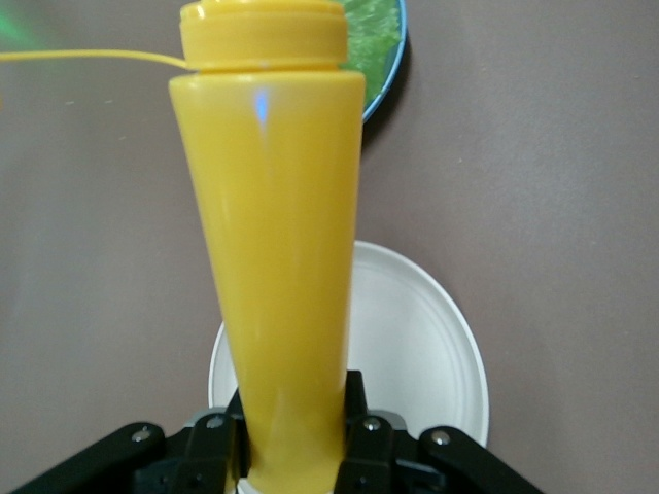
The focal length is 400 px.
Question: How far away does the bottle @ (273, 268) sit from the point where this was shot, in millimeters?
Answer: 87

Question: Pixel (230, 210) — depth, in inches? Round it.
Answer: 3

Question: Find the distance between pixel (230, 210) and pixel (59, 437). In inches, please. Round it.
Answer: 17

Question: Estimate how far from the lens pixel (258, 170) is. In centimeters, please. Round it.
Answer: 8

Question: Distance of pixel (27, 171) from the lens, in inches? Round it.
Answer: 19

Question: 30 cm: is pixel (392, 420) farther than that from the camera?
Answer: nope

